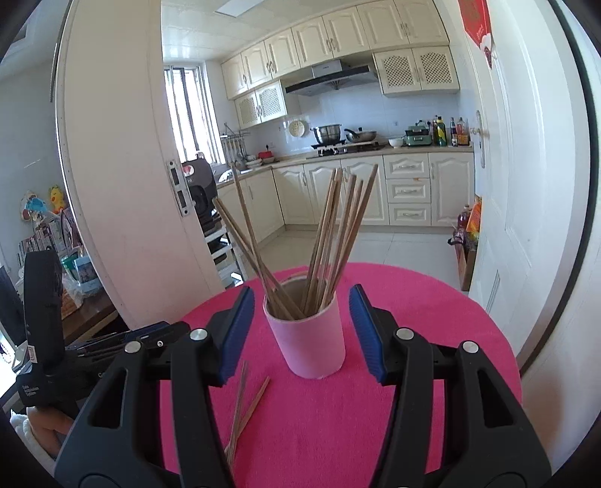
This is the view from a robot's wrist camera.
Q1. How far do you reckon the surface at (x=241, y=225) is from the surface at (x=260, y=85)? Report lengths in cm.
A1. 164

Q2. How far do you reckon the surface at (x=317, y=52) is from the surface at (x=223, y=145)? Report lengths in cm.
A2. 151

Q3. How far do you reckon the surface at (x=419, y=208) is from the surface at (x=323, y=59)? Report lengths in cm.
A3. 168

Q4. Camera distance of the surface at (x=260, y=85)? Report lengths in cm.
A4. 226

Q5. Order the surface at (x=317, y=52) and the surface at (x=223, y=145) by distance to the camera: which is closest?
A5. surface at (x=317, y=52)

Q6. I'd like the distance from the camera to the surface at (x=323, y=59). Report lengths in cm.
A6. 178

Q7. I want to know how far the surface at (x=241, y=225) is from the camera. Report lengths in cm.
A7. 208

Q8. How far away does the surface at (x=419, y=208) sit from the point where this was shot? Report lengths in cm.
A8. 186

